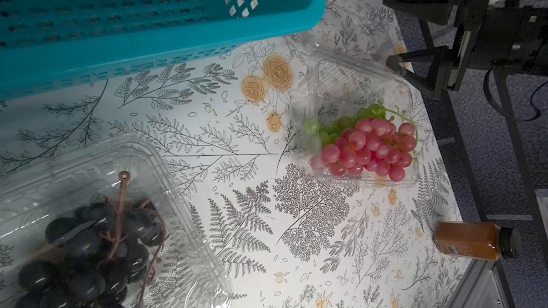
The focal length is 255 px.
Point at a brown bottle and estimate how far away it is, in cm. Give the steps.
Location: (470, 241)
Edge pixels: (474, 259), (478, 222)
Size in pixels = √((478 − 474)² + (259 − 222)²) = 37 px
Physical size ≈ 5.5 cm
Distance = focal length × physical size ÷ size in pixels = 255 × 5.5 ÷ 37 = 37.9 cm
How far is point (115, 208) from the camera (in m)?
0.182
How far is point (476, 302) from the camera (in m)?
0.507
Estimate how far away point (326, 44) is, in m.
0.339
